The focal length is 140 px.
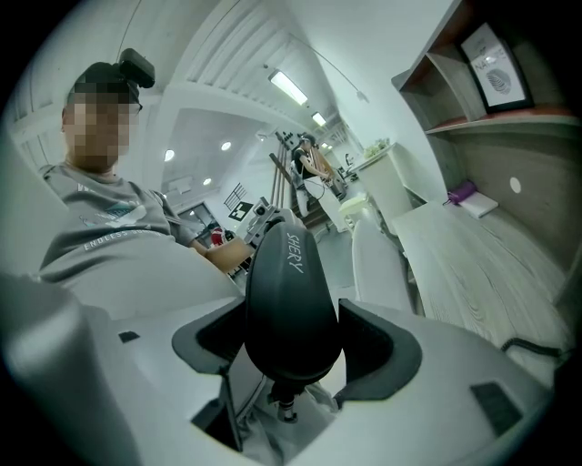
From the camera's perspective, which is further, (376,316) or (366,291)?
(366,291)

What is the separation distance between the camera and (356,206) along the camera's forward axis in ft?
4.55

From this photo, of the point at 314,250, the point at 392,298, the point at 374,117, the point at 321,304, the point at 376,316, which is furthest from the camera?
the point at 374,117

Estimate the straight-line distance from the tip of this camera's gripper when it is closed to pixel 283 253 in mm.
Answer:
37

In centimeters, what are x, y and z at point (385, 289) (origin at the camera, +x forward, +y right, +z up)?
(33.9, 27.1, -16.3)

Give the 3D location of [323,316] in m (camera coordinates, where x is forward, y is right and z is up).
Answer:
(0.092, 0.023, -0.061)

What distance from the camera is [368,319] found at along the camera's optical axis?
0.221 ft

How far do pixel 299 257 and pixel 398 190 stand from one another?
1.30 m

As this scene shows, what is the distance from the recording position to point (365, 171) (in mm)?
979

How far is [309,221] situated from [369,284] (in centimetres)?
293.0

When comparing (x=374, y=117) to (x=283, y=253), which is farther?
(x=374, y=117)

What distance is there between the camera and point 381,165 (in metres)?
0.90

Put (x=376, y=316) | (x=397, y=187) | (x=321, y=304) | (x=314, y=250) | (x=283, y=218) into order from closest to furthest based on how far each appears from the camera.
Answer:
(x=376, y=316), (x=321, y=304), (x=314, y=250), (x=283, y=218), (x=397, y=187)

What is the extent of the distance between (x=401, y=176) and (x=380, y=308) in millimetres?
2099

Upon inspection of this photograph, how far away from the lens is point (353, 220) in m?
1.52

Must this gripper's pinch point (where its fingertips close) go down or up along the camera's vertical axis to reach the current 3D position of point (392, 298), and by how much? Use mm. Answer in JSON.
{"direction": "down", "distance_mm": 142}

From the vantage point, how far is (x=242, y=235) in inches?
11.09

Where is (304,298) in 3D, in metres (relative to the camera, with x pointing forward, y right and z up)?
(0.094, 0.009, -0.048)

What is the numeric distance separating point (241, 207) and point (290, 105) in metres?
3.40

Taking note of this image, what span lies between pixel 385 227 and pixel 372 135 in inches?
55.52

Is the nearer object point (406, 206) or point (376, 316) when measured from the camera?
point (376, 316)

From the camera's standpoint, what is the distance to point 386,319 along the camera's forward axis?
0.06 metres

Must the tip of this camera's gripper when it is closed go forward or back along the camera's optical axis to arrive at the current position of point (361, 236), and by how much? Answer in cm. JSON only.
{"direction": "forward", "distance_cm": 35.7}

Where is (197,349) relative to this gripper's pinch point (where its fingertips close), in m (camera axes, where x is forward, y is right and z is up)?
(-0.064, -0.034, 0.003)

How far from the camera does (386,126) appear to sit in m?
0.98

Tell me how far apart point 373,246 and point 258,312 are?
48.3 cm

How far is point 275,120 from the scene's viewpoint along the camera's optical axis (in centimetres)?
232.4
